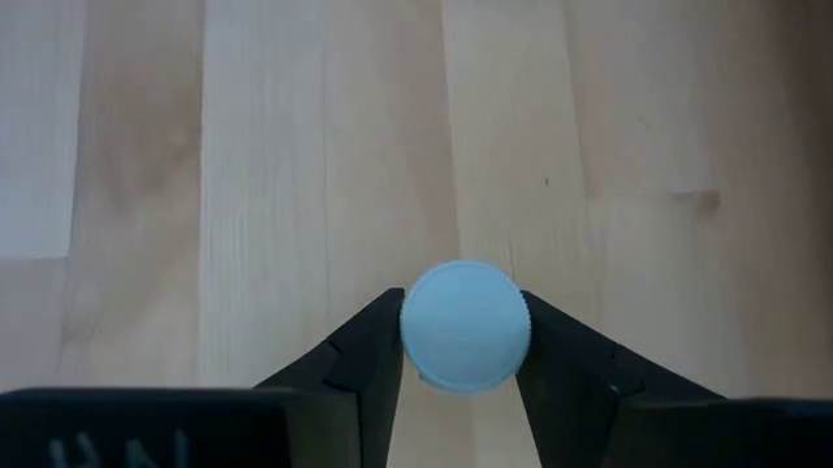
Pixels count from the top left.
Input: how much distance between gripper fingers and the white cap
Output: 0.020 m
